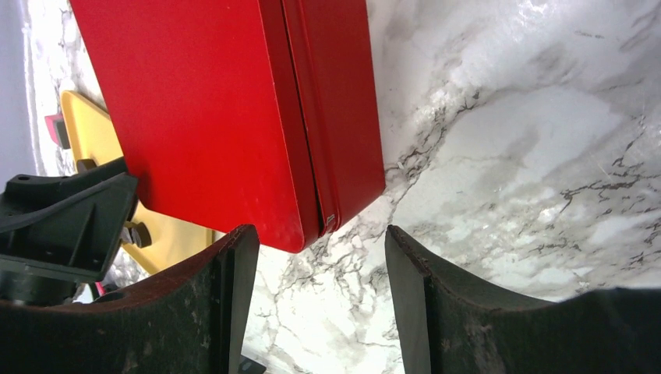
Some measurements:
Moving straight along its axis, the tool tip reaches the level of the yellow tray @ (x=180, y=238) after 14.1 centimeters.
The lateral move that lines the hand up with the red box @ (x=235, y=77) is 4.2 centimeters left.
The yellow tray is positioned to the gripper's left.
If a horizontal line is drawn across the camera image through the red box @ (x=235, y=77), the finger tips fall below it.
